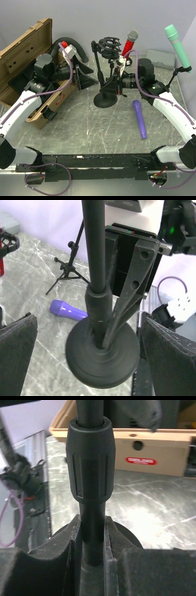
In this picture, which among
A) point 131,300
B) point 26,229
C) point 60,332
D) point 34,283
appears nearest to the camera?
point 131,300

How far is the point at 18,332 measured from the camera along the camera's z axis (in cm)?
11.2

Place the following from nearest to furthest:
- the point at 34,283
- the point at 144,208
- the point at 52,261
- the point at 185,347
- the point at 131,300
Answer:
1. the point at 185,347
2. the point at 144,208
3. the point at 131,300
4. the point at 34,283
5. the point at 52,261

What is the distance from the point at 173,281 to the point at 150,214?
704 mm

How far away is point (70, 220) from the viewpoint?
711mm

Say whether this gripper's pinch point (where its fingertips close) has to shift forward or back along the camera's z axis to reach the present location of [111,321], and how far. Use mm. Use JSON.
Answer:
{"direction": "forward", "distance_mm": 46}

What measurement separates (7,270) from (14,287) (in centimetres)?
8.0

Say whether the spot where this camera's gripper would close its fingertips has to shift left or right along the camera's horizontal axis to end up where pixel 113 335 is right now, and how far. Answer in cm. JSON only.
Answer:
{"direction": "right", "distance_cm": 2.5}

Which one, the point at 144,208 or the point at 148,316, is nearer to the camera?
the point at 144,208

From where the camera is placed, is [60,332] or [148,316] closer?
[60,332]

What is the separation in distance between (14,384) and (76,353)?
13.8cm

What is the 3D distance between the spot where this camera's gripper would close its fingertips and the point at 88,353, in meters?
0.105

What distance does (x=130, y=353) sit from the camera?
0.246m

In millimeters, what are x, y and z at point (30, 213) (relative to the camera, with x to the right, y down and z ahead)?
(-280, -349, 725)

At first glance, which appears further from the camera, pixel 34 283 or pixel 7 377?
pixel 34 283

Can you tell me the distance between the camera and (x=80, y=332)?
0.249 m

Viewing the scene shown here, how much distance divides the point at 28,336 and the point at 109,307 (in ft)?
0.229

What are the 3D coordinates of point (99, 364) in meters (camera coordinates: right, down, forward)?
(0.001, 0.089, 0.235)

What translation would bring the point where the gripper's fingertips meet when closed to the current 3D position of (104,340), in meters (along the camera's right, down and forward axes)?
(0.014, 0.032, 0.055)

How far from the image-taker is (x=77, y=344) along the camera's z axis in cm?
24.3

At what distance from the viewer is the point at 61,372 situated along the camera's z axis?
45.8 cm

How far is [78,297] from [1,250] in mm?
378

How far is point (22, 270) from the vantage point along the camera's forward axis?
617mm

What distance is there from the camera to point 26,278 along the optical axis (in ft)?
1.977

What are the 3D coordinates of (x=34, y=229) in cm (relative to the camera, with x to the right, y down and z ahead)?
(-27.9, -30.2, 76.9)

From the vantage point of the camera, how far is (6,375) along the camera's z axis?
9.7 cm

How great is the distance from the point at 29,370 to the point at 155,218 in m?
0.429
